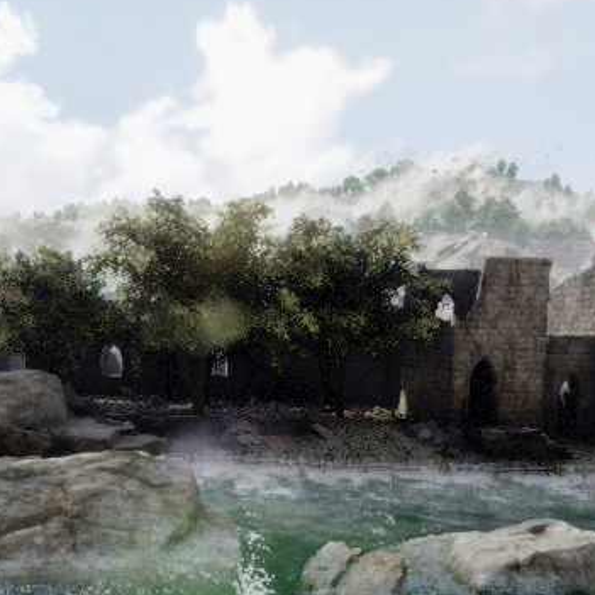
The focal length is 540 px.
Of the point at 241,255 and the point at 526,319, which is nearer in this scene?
the point at 241,255

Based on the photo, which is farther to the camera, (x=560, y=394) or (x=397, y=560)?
(x=560, y=394)

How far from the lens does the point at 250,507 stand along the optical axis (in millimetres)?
19945

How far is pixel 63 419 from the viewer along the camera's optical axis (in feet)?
73.9

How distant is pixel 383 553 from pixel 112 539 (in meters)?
6.51

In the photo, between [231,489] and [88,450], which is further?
[231,489]

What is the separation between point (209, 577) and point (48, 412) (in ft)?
44.2

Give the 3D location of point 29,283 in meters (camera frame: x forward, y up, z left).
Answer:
(26.16, 0.65, 13.62)

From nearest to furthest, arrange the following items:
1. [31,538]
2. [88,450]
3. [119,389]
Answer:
[31,538], [88,450], [119,389]

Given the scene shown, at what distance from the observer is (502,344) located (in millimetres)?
34149

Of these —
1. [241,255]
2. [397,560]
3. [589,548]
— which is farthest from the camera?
[241,255]

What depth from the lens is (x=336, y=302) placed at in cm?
3195

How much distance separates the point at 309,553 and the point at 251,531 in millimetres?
4550

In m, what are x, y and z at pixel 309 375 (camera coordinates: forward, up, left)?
(44.90, -6.68, -0.77)

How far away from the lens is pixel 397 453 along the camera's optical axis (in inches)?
1109

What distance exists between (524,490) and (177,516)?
1894cm

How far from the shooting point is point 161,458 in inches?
559

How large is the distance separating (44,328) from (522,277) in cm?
2715

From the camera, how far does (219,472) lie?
22657 mm

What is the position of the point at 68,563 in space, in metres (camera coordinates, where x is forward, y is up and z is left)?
(10.79, -5.97, 5.11)

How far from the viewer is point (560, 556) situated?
14110mm

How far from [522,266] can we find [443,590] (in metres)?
24.8

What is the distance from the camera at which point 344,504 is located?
21.3 metres
